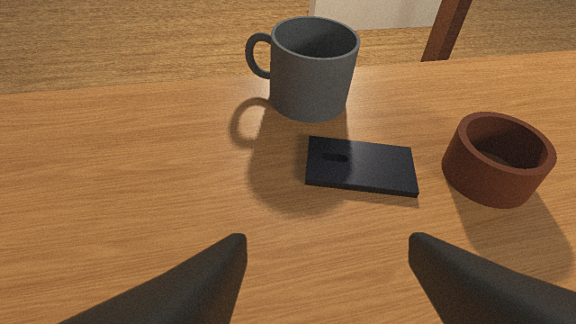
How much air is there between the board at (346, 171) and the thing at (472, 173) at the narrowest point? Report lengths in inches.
1.3 inches.
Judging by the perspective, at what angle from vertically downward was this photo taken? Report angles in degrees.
45 deg.
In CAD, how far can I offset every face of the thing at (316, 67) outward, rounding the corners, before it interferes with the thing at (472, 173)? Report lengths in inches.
4.9 inches.
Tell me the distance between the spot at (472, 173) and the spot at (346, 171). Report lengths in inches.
4.6 inches.
